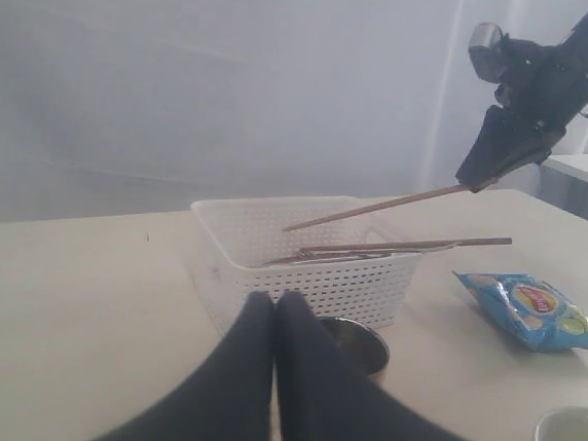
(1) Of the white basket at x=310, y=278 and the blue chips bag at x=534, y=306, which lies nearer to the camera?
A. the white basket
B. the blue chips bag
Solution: A
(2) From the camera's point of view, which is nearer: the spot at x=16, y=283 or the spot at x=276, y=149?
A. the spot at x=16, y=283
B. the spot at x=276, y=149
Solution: A
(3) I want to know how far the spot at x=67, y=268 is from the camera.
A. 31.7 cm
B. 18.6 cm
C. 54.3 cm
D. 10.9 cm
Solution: C
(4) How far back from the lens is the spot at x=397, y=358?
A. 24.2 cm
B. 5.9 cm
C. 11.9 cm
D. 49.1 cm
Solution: D
